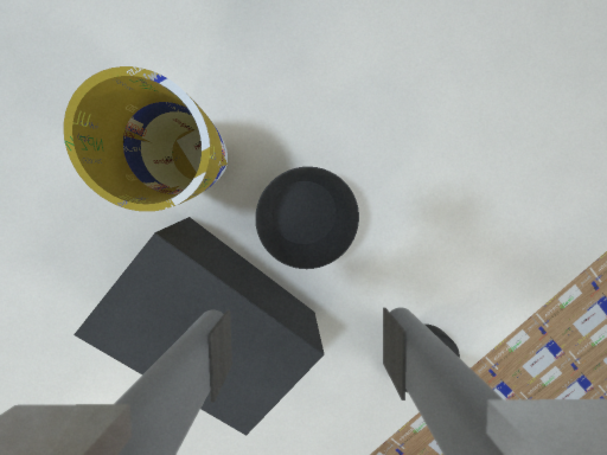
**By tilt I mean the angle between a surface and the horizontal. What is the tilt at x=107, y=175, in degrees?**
87°

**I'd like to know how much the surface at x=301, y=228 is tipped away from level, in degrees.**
0°

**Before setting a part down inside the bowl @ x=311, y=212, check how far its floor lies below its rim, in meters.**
0.04 m

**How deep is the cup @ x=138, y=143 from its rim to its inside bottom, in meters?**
0.10 m

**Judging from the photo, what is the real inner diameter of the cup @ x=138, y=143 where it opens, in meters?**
0.07 m

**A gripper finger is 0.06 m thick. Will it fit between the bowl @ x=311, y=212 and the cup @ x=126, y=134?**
no

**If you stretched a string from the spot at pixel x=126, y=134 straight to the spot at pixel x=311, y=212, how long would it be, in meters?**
0.17 m

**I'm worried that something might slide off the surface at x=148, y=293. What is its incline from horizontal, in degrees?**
0°

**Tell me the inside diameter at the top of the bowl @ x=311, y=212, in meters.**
0.09 m

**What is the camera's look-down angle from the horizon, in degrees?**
77°

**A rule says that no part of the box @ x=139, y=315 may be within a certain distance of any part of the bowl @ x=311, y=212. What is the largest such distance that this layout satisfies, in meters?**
0.03 m

